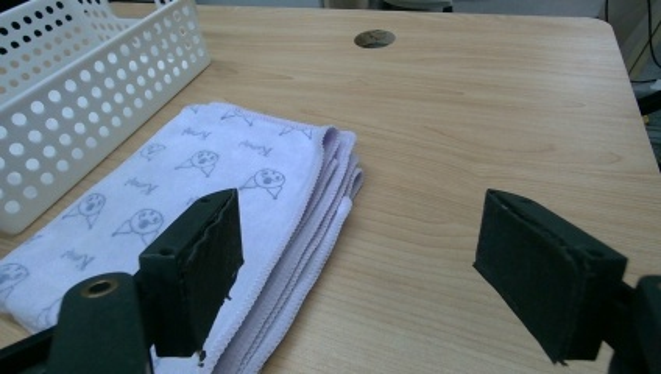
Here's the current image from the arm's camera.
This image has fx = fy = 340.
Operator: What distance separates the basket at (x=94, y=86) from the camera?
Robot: About 28.5 centimeters from the camera.
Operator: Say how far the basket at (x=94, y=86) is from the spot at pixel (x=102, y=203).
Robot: Looks like 12.1 centimeters.
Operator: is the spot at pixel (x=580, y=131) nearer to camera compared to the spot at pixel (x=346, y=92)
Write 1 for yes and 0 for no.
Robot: 1
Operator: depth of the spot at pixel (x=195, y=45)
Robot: It's roughly 37.8 centimeters from the lens.
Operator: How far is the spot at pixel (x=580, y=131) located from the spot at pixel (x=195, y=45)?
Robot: roughly 38.3 centimeters
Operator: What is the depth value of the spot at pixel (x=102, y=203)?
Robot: Its depth is about 22.8 centimeters.
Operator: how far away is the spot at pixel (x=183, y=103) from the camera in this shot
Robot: The depth is 35.9 centimeters.
